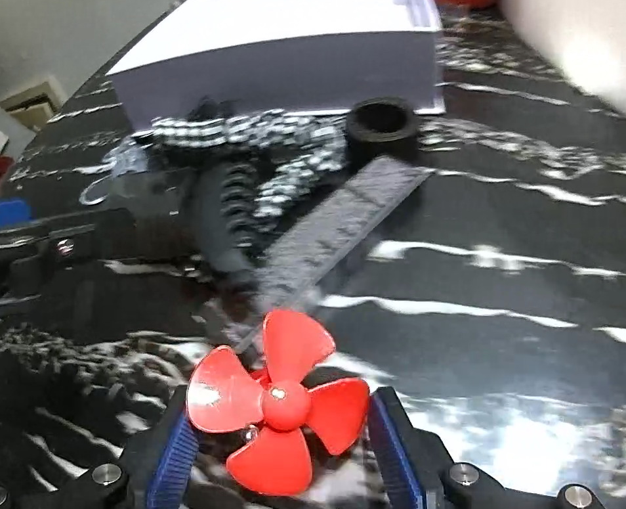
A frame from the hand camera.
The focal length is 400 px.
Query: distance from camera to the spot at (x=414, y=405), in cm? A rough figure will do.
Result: about 14 centimetres
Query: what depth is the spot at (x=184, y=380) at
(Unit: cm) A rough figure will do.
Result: about 16 centimetres
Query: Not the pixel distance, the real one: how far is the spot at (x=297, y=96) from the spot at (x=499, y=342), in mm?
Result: about 190 millimetres
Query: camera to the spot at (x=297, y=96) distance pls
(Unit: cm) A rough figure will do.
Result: about 25 centimetres
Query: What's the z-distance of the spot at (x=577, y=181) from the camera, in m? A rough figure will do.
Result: about 0.19 metres
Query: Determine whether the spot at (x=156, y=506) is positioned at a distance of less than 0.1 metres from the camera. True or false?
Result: true
